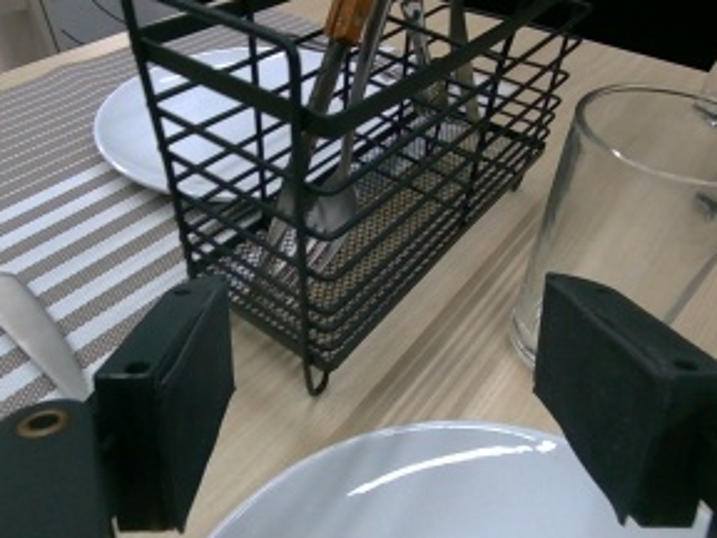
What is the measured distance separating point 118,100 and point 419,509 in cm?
32.9

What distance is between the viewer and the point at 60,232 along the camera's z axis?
29.2 cm

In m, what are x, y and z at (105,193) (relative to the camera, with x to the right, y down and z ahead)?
(-0.151, -0.045, 0.319)

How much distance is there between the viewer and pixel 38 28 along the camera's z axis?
1.52 meters

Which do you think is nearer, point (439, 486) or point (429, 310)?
point (439, 486)

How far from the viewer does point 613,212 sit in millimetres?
170

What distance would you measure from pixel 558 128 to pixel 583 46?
0.529 ft

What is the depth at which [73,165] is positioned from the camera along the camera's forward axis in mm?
339

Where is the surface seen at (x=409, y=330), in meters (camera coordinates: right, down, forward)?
(0.024, 0.029, 0.253)

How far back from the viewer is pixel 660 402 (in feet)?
0.22

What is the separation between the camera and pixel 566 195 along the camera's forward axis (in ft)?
0.60

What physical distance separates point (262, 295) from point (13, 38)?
191.0 centimetres

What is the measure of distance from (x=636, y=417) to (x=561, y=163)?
0.13 m

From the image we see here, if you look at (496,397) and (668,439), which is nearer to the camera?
(668,439)

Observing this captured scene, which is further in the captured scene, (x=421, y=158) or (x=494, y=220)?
(x=421, y=158)

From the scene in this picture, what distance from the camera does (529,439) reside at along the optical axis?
18.8cm

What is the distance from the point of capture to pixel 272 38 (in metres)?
0.12
